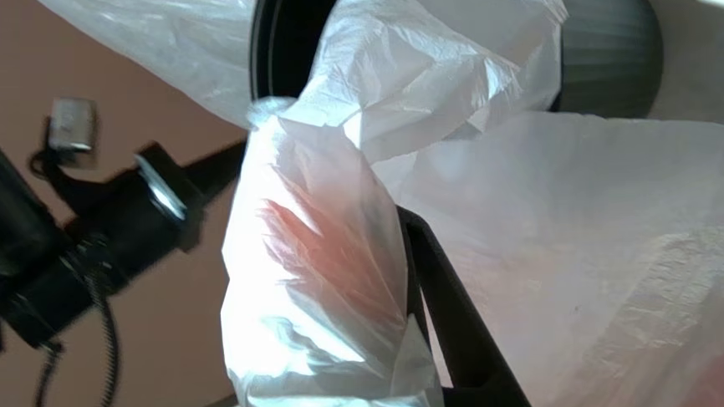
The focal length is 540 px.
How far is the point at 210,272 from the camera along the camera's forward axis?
773 mm

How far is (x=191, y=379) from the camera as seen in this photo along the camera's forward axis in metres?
0.76

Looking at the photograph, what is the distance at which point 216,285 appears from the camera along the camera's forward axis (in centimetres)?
78.6

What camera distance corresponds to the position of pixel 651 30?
0.44m

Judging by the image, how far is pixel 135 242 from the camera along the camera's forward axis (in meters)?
0.34

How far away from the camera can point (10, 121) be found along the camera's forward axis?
0.59 metres

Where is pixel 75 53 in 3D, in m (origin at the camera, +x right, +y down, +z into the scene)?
(-0.339, -0.177, 0.632)

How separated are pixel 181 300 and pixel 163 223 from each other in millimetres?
437

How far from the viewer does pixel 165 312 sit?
0.73 m

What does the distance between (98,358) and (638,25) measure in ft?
2.27

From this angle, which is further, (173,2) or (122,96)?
(122,96)

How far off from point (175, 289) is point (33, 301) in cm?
42.9

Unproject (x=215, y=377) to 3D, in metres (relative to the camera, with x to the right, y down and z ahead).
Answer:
(-0.226, 0.265, 0.795)

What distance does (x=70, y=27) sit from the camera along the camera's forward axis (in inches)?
24.72

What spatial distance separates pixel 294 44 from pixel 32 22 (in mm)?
372

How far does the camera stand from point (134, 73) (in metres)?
0.68

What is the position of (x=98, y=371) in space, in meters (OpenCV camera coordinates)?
(-0.345, 0.219, 0.671)

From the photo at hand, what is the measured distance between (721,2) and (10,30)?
67.9 centimetres

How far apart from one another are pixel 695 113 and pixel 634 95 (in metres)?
0.07
